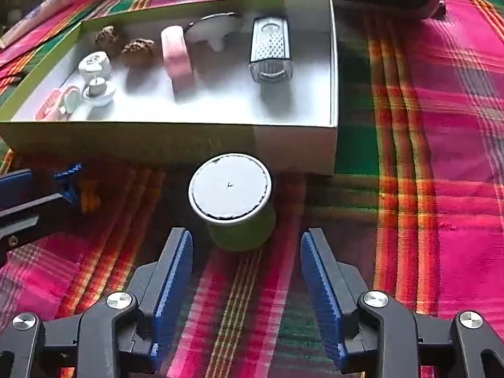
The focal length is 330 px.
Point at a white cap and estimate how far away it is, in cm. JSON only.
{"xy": [229, 190], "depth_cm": 13.1}
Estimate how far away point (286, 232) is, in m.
0.148
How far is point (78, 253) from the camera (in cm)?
15.6
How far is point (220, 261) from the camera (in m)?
0.144
